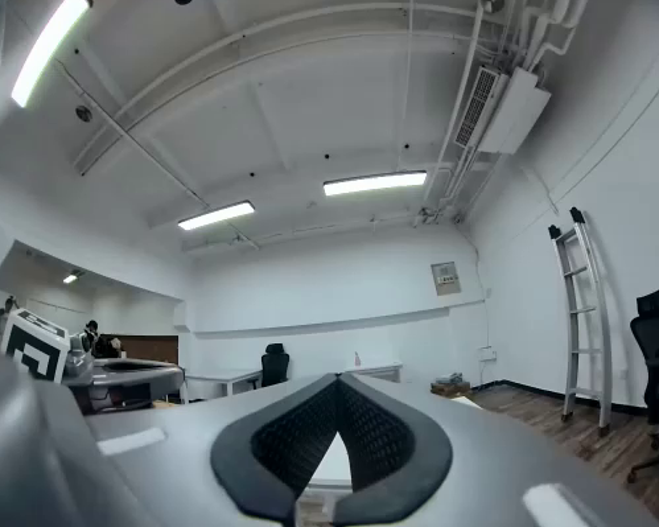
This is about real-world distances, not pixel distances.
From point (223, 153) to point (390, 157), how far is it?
2.000 metres

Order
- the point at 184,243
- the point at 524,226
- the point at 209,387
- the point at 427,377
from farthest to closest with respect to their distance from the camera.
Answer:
the point at 184,243 > the point at 209,387 > the point at 427,377 > the point at 524,226

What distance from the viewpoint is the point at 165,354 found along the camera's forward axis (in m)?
3.118

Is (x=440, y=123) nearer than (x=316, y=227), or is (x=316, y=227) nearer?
(x=440, y=123)

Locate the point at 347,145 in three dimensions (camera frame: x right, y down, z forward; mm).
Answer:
(198, -1371, 2148)

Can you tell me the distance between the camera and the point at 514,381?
1.742 m

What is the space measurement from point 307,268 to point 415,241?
6.042 ft

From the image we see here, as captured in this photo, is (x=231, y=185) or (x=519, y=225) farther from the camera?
(x=231, y=185)

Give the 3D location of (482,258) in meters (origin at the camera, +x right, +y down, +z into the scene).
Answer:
(2.361, -0.121, 2.582)

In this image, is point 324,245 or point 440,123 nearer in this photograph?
point 440,123

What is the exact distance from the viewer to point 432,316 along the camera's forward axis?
8.852 feet

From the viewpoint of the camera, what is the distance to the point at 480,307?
99.15 inches

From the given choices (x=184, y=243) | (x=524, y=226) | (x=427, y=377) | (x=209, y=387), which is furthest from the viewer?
(x=184, y=243)

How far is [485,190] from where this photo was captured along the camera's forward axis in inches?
90.19

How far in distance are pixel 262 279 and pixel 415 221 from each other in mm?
2726

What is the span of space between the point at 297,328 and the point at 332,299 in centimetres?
72.4

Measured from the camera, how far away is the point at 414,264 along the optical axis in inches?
116.30

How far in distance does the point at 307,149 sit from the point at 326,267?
173.9 centimetres

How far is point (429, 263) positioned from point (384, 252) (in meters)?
0.740

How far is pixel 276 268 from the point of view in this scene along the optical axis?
3.358m

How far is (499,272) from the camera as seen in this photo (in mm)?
2182

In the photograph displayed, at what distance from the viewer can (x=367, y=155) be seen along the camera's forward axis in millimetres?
2256

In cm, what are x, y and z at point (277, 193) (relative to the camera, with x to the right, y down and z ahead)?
(-72.1, -98.0, 269.9)
